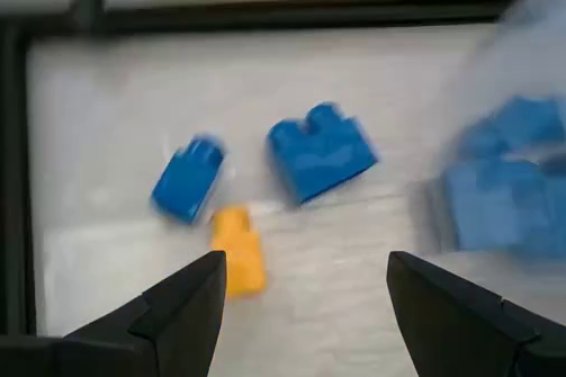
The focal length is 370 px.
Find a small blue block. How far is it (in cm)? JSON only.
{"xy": [186, 179], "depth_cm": 24.1}
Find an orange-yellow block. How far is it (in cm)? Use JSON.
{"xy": [236, 253], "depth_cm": 23.8}
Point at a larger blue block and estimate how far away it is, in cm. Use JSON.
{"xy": [322, 152], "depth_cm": 25.6}
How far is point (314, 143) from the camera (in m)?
0.258
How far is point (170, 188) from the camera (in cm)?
23.9
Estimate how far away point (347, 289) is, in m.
0.274
